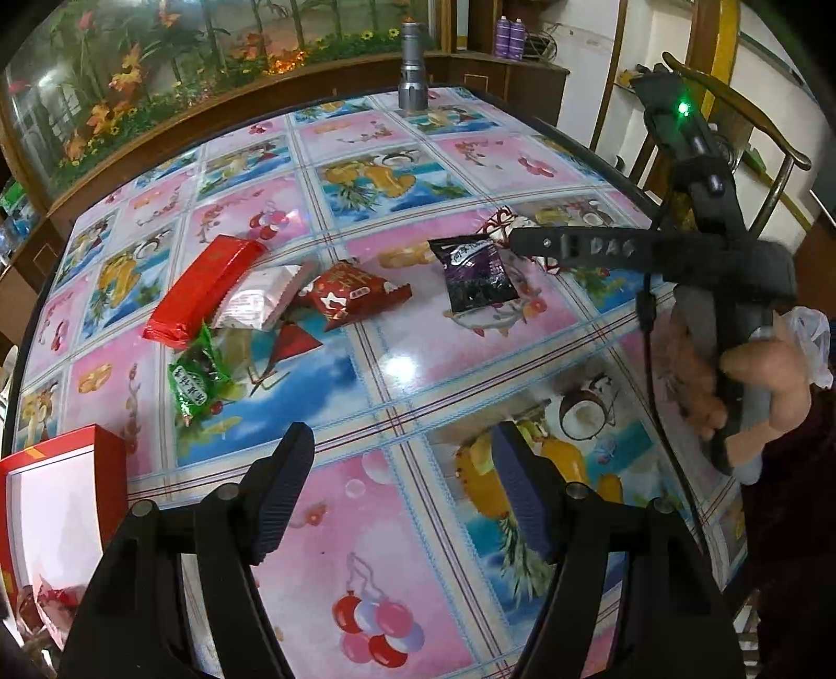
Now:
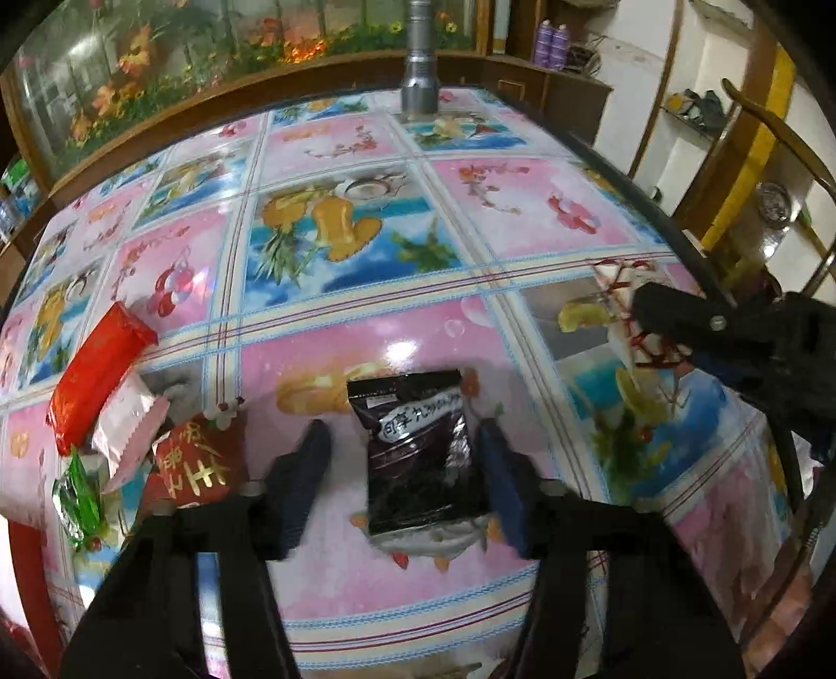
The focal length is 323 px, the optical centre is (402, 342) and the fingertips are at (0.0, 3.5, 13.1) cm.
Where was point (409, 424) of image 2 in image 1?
[467, 251]
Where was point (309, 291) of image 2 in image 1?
[382, 212]
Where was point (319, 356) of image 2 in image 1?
[401, 240]
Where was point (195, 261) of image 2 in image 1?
[282, 207]
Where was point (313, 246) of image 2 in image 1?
[374, 191]
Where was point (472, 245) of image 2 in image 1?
[475, 185]
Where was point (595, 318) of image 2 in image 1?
[558, 218]
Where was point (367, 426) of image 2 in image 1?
[443, 260]
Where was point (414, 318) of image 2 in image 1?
[451, 219]
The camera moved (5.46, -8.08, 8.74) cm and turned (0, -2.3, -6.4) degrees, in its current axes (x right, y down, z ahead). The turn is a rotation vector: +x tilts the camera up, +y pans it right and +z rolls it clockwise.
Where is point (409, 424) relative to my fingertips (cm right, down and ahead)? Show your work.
Same point in image 1: (467, 251)
Lens distortion: small
With the camera's turn undone = (467, 251) rotated by (0, 2.3, 6.4) degrees = (490, 259)
Shift in y = 259 − 424 = -165 px
Pixels from centre = 259 − 342 = -83 px
Depth = (focal length × move down − pixels from centre × move ahead) ÷ shift = (323 × (-8.08) − (-83) × 8.74) ÷ (-165) = (-2609.84 − (-725.42)) ÷ (-165) = -1884.42 ÷ (-165) = 11.4 cm
Right of the camera = (x − centre x) × depth ÷ focal length = (409 − 402) × 11.4 ÷ 323 = 0.2 cm
Down from the camera = (y − centre y) × depth ÷ focal length = (424 − 342) × 11.4 ÷ 323 = 2.9 cm
Offset = (right, down, depth) − fingertips = (0.2, 2.9, 11.4) − (0.0, 3.5, 13.1) = (0.2, -0.6, -1.7) cm
Would closing now pinch that exact spot? yes
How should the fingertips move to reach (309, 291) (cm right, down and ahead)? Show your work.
Same point in image 1: (382, 212)
Lens distortion: small
With the camera's turn undone = (382, 212) rotated by (0, 2.3, 6.4) degrees = (410, 211)
Shift in x = 410 − 309 = 101 px
Pixels from centre = 410 − 402 = 8 px
Depth = (focal length × move right − pixels from centre × move ahead) ÷ shift = (323 × 5.46 − 8 × 8.74) ÷ 101 = (1763.58 − 69.92) ÷ 101 = 1693.66 ÷ 101 = 16.8 cm
Right of the camera ≈ -5.0 cm
Down from the camera ≈ -2.7 cm
Offset = (right, down, depth) − fingertips = (-5.0, -2.7, 16.8) − (0.0, 3.5, 13.1) = (-5.0, -6.2, 3.7) cm
Would closing now pinch that exact spot? no
